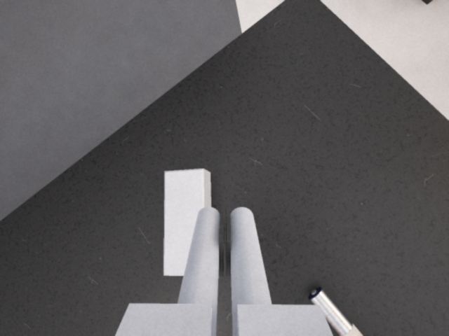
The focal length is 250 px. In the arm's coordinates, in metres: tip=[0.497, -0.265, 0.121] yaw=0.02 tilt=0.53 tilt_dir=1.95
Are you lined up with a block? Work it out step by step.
Block: at (182, 214)
Spot straight below the gripper: (246, 217)
Gap right in the picture ≈ -0.050 m
Gap up in the picture ≈ 0.002 m
Picture right, in the arm's axes = (cos(yaw), sin(yaw)) = (cos(0.02), sin(0.02)) = (1.000, 0.020)
Picture up, in the arm's axes = (-sin(yaw), cos(yaw)) = (-0.020, 1.000)
Move = gap right × picture right + gap up × picture up = -0.050 × (1.000, 0.020) + 0.002 × (-0.020, 1.000) = (-0.050, 0.001) m
Target = tip + move = (0.497, -0.265) + (-0.050, 0.001) = (0.447, -0.264) m
Distance to move = √((-0.050)² + 0.001²) = 0.050 m
Lined up (within 0.02 m)? 0.050 ≥ 0.02, so no
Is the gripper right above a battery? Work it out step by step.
Battery: at (333, 314)
Spot straight below the gripper: (246, 217)
Gap right in the picture ≈ 0.067 m
Gap up in the picture ≈ -0.068 m
Picture right, in the arm's axes = (cos(yaw), sin(yaw)) = (cos(0.02), sin(0.02)) = (1.000, 0.020)
Picture up, in the arm's axes = (-sin(yaw), cos(yaw)) = (-0.020, 1.000)
Move = gap right × picture right + gap up × picture up = 0.067 × (1.000, 0.020) + (-0.068) × (-0.020, 1.000) = (0.068, -0.067) m
Target = tip + move = (0.497, -0.265) + (0.068, -0.067) = (0.565, -0.332) m
Distance to move = √(0.068² + (-0.067)²) = 0.095 m
Lined up (within 0.02 m)? 0.095 ≥ 0.02, so no
